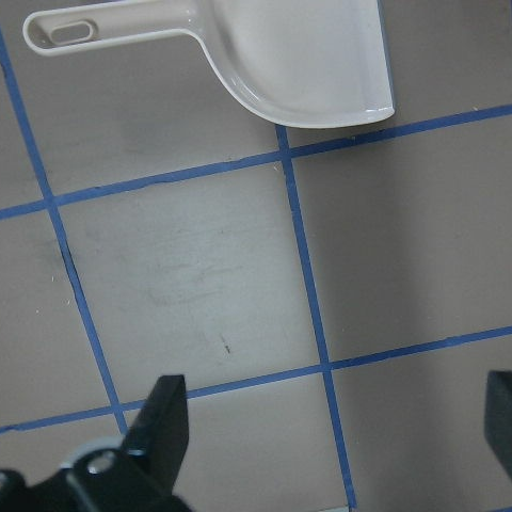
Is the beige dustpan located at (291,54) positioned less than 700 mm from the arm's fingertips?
Yes
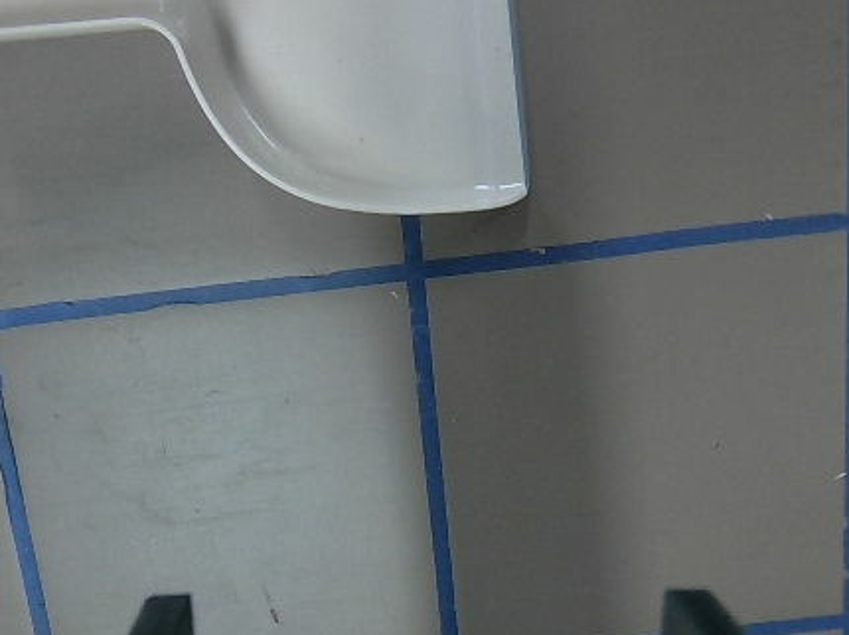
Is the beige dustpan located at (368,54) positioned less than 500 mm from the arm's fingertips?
Yes
